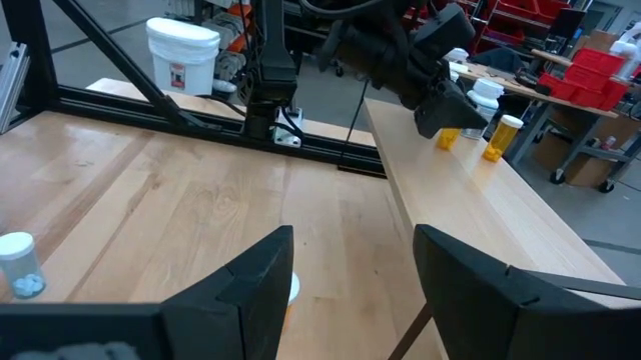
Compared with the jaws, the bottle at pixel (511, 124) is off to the right.
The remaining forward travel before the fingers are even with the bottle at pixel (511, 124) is 32.1 cm.
